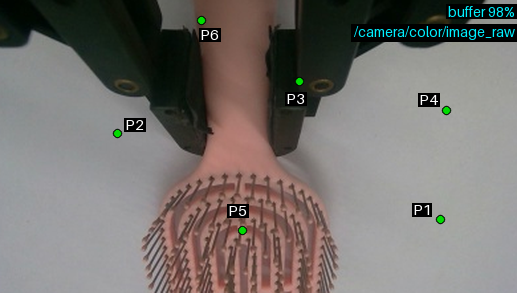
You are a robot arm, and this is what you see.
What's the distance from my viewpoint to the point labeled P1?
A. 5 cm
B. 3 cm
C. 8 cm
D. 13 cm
D.
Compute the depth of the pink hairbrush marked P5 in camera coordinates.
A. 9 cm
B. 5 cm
A.
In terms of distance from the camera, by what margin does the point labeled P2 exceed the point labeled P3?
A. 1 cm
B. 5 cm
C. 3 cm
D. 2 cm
B.
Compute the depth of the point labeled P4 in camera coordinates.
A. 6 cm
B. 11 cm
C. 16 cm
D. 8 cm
B.
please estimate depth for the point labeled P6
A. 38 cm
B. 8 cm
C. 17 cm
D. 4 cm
B.
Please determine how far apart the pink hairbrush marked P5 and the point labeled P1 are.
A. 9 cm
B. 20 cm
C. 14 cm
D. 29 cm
A.
